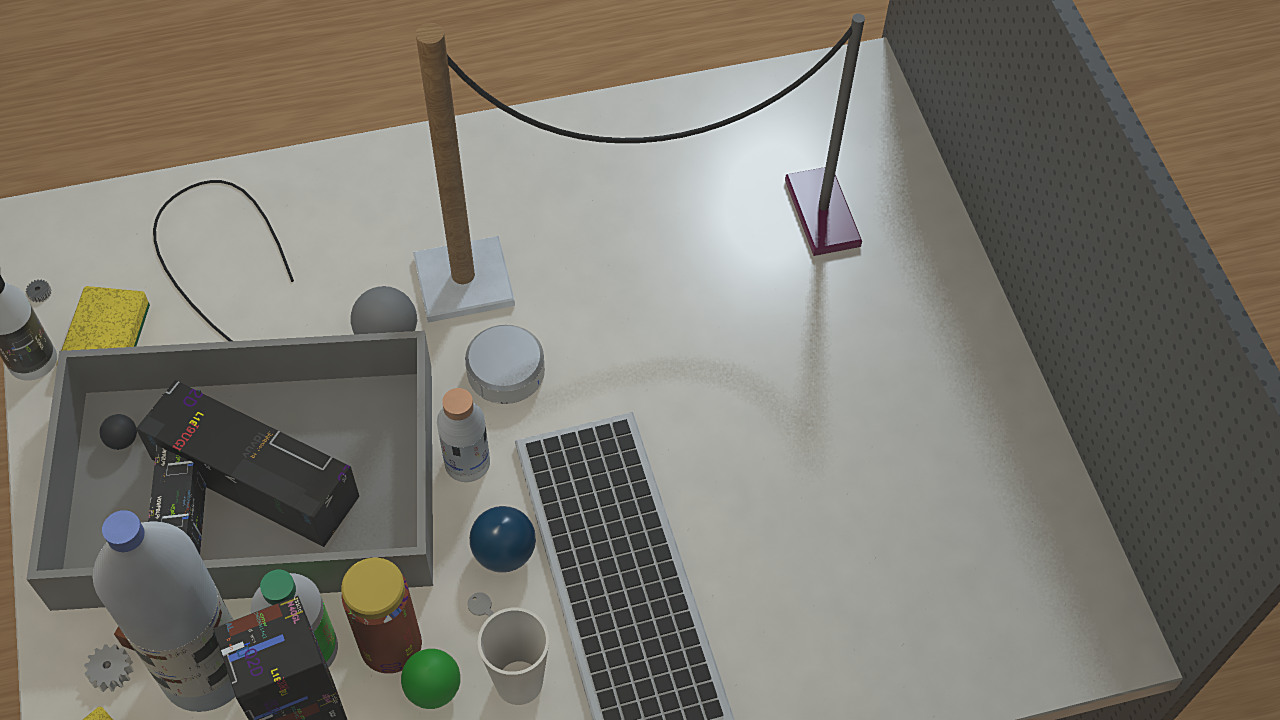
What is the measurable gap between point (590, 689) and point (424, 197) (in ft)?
2.11

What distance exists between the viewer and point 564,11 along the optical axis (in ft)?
9.62

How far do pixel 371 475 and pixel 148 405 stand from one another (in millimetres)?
261

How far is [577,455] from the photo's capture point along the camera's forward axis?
1.64 m

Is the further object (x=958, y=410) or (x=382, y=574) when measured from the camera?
(x=958, y=410)

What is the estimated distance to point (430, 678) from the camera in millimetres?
1465

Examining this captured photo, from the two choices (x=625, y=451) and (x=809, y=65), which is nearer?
(x=625, y=451)

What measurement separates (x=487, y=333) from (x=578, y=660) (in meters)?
0.38

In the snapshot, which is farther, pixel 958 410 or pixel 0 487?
pixel 0 487

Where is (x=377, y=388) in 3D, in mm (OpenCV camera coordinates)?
(-285, 31, 1695)

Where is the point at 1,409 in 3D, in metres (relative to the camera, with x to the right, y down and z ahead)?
(-1.004, 0.078, 2.453)

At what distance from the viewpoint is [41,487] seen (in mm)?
1544

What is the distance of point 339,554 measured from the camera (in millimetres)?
1510

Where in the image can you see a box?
(252, 462)

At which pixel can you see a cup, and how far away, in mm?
[513,652], 1513 mm

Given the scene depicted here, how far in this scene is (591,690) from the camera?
4.935 feet

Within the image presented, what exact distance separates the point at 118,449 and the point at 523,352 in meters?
0.44

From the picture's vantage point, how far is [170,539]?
1.31m

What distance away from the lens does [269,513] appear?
159.2cm
